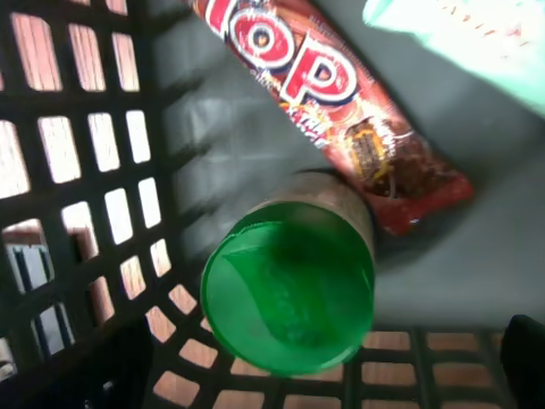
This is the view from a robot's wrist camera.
[request] Estimate the green lid's real width, not how big it looks in the image.
[reply] Around 63mm
[request] Need the farther of the mint-green packet and the green lid from the camera.
[reply] The mint-green packet
